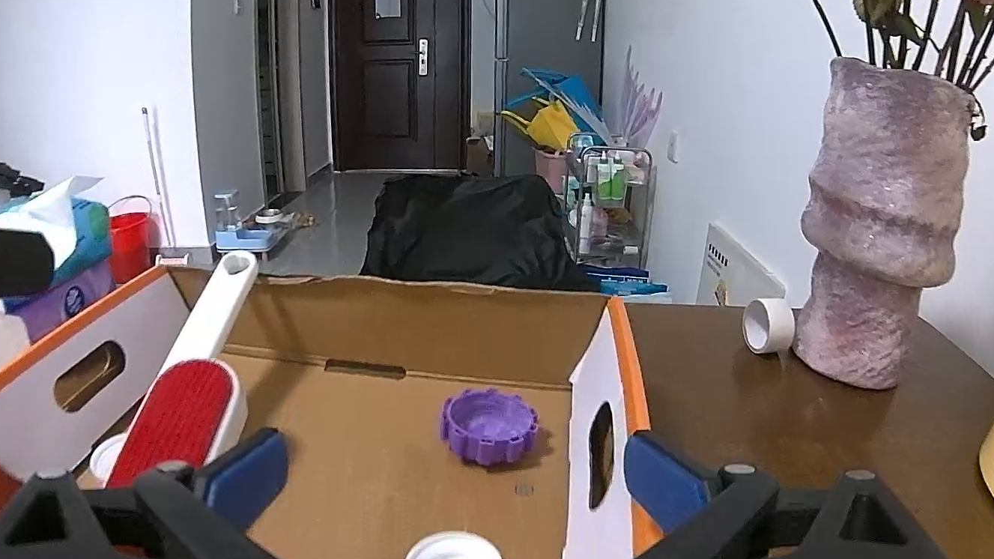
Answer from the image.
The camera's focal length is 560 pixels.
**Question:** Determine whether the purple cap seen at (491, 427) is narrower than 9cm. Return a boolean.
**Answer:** true

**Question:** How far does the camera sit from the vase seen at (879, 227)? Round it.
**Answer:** approximately 30cm

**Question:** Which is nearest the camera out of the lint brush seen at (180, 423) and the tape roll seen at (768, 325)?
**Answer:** the lint brush

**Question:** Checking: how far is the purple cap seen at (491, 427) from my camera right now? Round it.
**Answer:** approximately 30cm

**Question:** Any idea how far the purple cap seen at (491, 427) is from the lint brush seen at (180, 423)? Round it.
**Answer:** approximately 16cm

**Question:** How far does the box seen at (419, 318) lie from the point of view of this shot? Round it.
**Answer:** approximately 36cm

